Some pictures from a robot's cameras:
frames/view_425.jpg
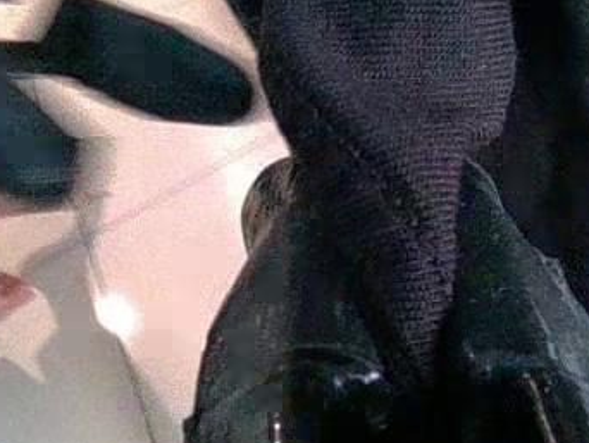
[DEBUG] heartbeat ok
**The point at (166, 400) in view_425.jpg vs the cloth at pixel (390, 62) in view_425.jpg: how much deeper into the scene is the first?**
Close to 873 mm.

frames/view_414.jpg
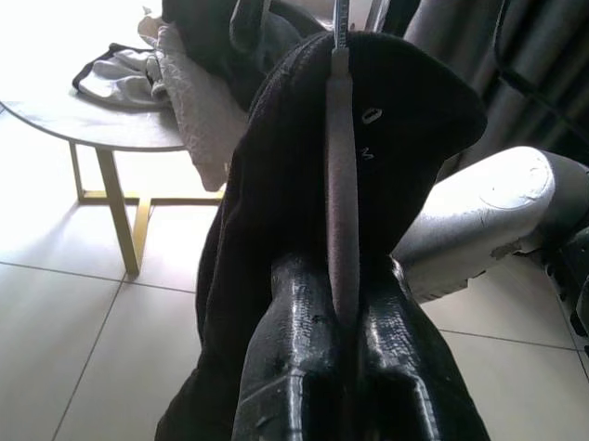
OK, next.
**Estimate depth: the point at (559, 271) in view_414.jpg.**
260 mm or so.

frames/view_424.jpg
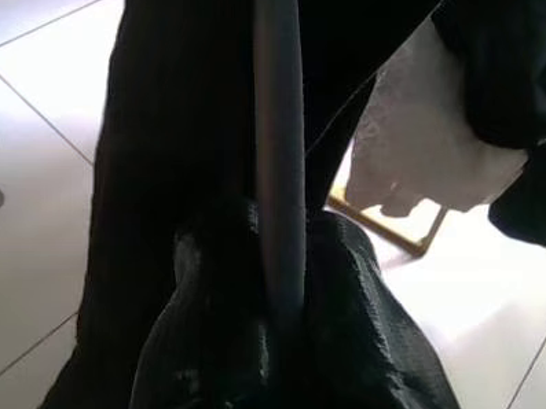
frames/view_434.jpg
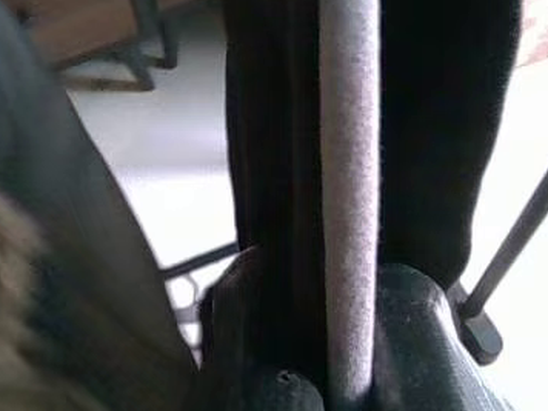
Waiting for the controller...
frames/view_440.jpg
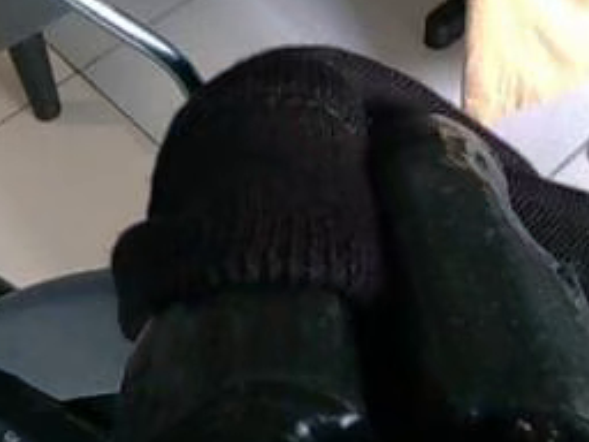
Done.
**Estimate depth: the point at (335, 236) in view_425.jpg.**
The camera is 63 mm from the point at (335, 236) in view_425.jpg.

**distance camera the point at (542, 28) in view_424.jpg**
The camera is 523 mm from the point at (542, 28) in view_424.jpg.

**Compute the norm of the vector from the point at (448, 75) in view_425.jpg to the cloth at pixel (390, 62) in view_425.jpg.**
~6 mm

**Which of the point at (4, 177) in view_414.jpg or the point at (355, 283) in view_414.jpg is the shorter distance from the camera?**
That would be the point at (355, 283) in view_414.jpg.

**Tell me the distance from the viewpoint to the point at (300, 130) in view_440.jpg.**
75 mm.

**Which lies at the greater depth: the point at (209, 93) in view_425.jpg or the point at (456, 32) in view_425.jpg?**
The point at (209, 93) in view_425.jpg, by depth.

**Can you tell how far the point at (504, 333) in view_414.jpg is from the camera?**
Close to 917 mm.

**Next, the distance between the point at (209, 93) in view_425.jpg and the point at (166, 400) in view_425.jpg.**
Around 808 mm, point to point.

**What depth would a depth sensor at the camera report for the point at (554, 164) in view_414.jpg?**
Maybe 264 mm.

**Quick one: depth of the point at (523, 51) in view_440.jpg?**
782 mm or so.

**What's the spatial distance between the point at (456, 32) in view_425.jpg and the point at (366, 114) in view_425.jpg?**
They're about 13 mm apart.

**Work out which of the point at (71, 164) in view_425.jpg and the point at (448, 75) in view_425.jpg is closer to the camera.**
Pretty sure it's the point at (448, 75) in view_425.jpg.

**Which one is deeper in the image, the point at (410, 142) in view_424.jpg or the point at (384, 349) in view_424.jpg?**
The point at (410, 142) in view_424.jpg, by depth.

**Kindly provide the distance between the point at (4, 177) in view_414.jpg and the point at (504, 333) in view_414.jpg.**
It comes to 1367 mm.

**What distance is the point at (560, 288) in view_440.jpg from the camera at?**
That's 68 mm.

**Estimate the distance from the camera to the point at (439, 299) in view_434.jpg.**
It's about 75 mm away.

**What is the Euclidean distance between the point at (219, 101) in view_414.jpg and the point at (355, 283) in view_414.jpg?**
That's roughly 564 mm.

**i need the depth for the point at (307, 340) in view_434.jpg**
The camera is 67 mm from the point at (307, 340) in view_434.jpg.

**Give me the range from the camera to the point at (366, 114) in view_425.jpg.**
About 63 mm from the camera.

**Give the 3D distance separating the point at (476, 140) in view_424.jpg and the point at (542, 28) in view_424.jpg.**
I get 118 mm.

